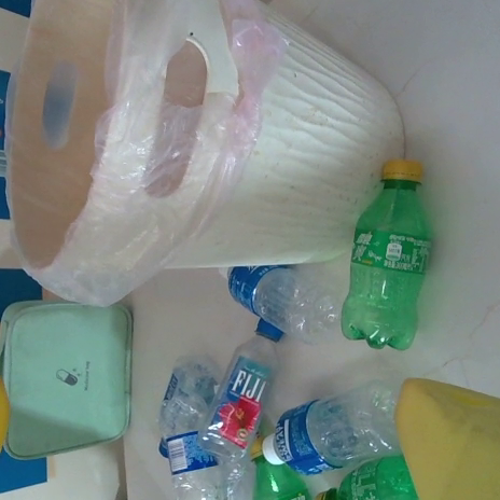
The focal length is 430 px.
Euclidean distance, fingertips → the green bottle at x=382, y=482 in inches?
12.7 inches
Is the white cap at x=271, y=456 left or right of the gripper, and by how much in inches?
right 3.0 inches
Estimate the vertical offset, in the gripper's own frame, from the end-effector axis to the white cap at x=271, y=456. Measure in inches.
down 12.9 inches
Along the gripper's pointing direction, how far is the fingertip plane from the white cap at x=271, y=456 in inches?
9.0 inches
